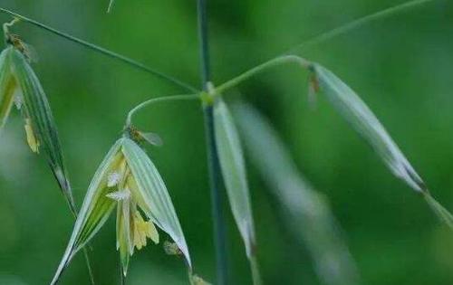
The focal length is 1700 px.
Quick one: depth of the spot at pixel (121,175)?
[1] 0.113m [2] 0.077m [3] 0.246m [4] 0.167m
3
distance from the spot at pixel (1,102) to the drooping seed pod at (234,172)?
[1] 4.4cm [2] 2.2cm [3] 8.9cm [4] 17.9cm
1
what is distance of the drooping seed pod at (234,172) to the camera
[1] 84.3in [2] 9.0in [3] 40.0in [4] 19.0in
2
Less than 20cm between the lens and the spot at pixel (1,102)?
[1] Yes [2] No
2
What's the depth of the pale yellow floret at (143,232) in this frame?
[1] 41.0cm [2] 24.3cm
2
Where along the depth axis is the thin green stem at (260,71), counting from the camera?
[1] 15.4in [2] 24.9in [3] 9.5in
3
